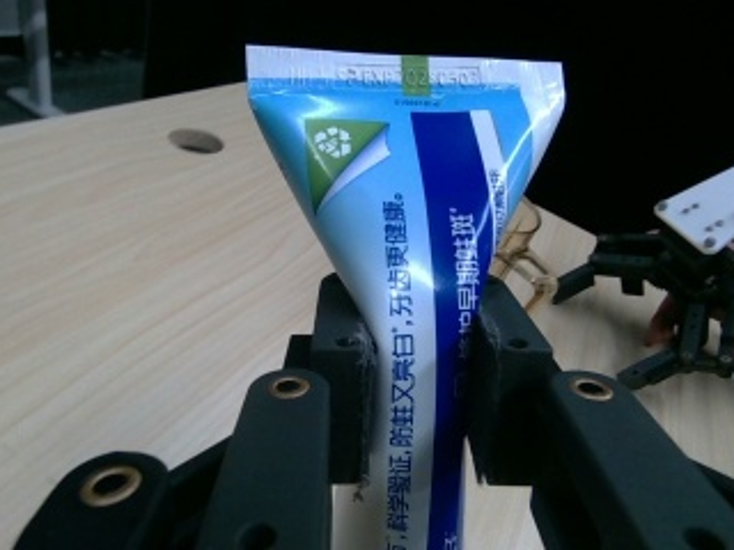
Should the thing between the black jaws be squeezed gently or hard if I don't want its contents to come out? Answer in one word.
Gently
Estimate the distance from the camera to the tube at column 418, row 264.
Depth: 8.5 centimetres.
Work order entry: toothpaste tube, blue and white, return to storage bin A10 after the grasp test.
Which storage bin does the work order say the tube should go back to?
The work order says it should go back to bin A10.
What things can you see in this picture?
I can see a toothpaste tube, black gripper jaws, a wooden table, an amber see-through item with a handle, and another black mechanical device.
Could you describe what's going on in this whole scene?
A black two-fingered gripper is holding a blue and white toothpaste tube upright over a light wooden table. Behind it are a see-through amber item with a handle and, on the right, another black mechanical gripper with a white plate on it. The background is mostly dark, and there is a round hole in the tabletop.
